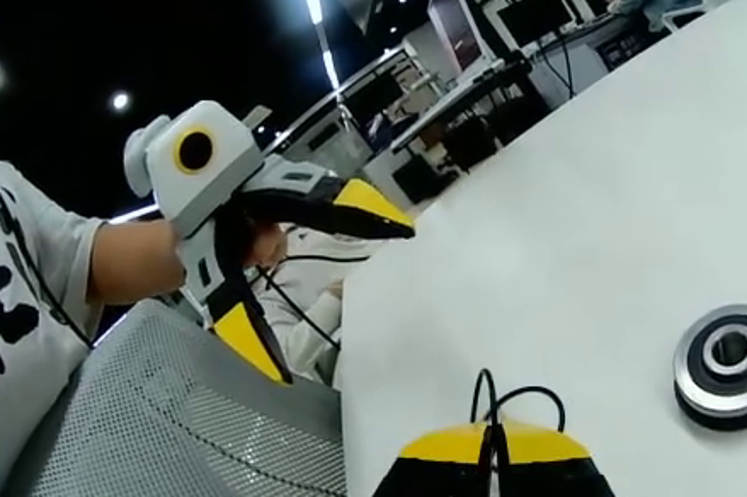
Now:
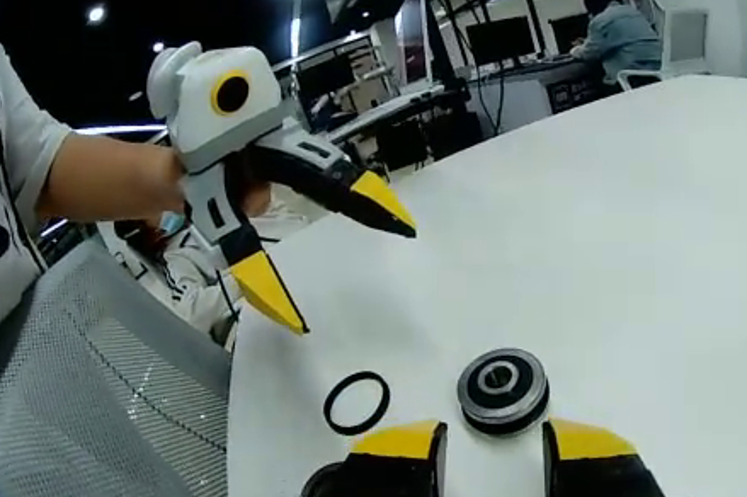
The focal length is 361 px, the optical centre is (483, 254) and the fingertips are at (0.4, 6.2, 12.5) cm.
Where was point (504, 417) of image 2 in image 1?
[744, 408]
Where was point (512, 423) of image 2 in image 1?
out of view
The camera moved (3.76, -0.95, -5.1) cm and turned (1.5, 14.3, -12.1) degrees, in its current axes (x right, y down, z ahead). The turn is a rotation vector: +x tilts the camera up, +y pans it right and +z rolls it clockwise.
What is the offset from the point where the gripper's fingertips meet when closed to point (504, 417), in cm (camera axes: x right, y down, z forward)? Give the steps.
Same point in image 1: (744, 408)
Lens distortion: too large to triangulate
Depth by eye ≈ 14.6 cm
Right of the camera ≈ 0.9 cm
Down from the camera ≈ 7.1 cm
Offset = (right, down, depth) - fingertips = (0.9, 7.1, 14.6) - (0.4, 6.2, 12.5) = (0.5, 0.9, 2.1) cm
Is that point where the fingertips would close? no
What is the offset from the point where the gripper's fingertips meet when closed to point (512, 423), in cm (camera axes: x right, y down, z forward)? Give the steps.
Same point in image 1: out of view, so can't triangulate
Depth by eye ≈ 14.7 cm
Right of the camera ≈ 1.3 cm
Down from the camera ≈ 7.5 cm
Offset = (right, down, depth) - fingertips = (1.3, 7.5, 14.7) - (0.4, 6.2, 12.5) = (0.9, 1.3, 2.2) cm
Is that point where the fingertips would close? no
